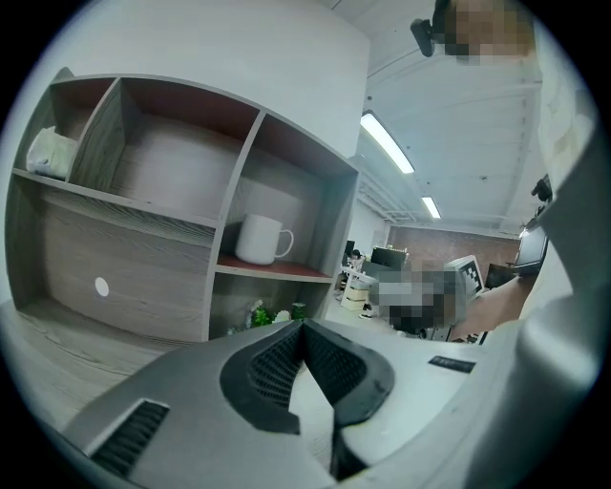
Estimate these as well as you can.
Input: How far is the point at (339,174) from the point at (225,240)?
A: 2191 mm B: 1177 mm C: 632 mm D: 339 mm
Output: D
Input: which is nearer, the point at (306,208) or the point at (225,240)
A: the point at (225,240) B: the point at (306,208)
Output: A
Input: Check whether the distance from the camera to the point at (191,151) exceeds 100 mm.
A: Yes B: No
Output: A
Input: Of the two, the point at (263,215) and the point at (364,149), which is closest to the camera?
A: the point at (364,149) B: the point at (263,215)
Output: B
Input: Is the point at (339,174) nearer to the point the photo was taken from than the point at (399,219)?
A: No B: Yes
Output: B
